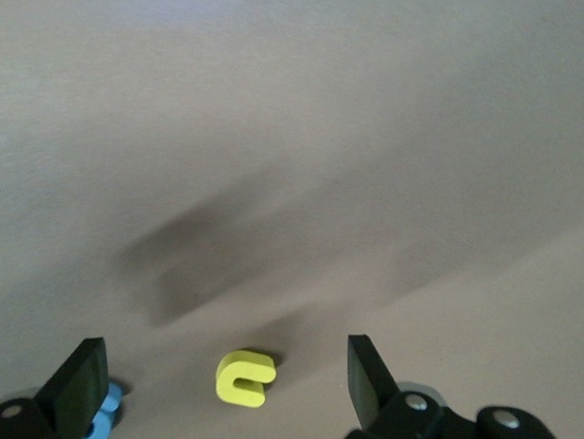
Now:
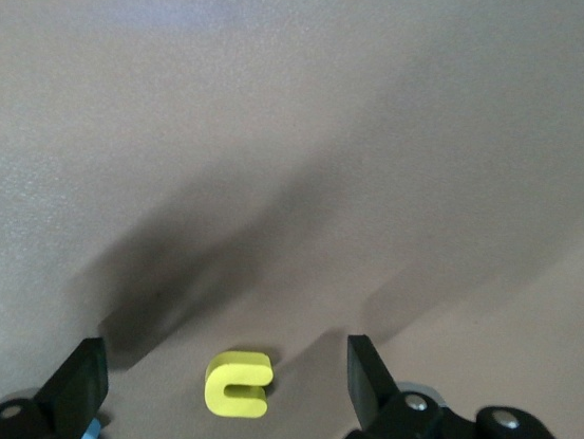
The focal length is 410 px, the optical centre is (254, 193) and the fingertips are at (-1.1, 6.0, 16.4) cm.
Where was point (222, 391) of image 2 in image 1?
[232, 383]
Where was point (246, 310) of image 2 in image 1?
[253, 307]
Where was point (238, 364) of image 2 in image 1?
[245, 363]
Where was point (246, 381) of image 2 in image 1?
[253, 377]
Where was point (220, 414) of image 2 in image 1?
[225, 401]
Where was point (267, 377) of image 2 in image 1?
[271, 375]
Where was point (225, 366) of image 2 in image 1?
[237, 363]
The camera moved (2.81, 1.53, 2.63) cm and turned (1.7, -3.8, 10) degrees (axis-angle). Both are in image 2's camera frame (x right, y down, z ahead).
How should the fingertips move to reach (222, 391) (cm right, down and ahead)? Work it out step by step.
In image 1: (232, 383)
Lens distortion: small
Without the rotation = (232, 383) rotated by (-1.7, 3.8, -10) degrees = (294, 397)
Shift in x = 294 - 222 = 72 px
Pixels from centre = 294 - 254 = 40 px
Depth = (focal length · move right - pixels from centre · move ahead) / shift = (410 · 2.81 - 40 · 2.63) / 72 = (1152.1 - 105.2) / 72 = 1046.9 / 72 = 14.5 cm
Right of the camera = (x - centre x) · depth / focal length = (222 - 254) · 14.5 / 410 = -1.1 cm
Down from the camera = (y - centre y) · depth / focal length = (391 - 193) · 14.5 / 410 = 7.0 cm
Offset = (right, down, depth) - fingertips = (-1.1, 7.0, 14.5) - (-1.1, 6.0, 16.4) = (0.0, 1.0, -1.9) cm
Between the fingers? yes
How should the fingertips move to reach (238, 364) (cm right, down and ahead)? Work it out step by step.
In image 1: (245, 363)
Lens distortion: small
Without the rotation = (245, 363) rotated by (-1.7, 3.8, -10) degrees = (303, 375)
Shift in x = 303 - 238 = 65 px
Pixels from centre = 303 - 254 = 49 px
Depth = (focal length · move right - pixels from centre · move ahead) / shift = (410 · 2.81 - 49 · 2.63) / 65 = (1152.1 - 128.87) / 65 = 1023.23 / 65 = 15.7 cm
Right of the camera = (x - centre x) · depth / focal length = (238 - 254) · 15.7 / 410 = -0.6 cm
Down from the camera = (y - centre y) · depth / focal length = (364 - 193) · 15.7 / 410 = 6.5 cm
Offset = (right, down, depth) - fingertips = (-0.6, 6.5, 15.7) - (-1.1, 6.0, 16.4) = (0.5, 0.5, -0.7) cm
Between the fingers? yes
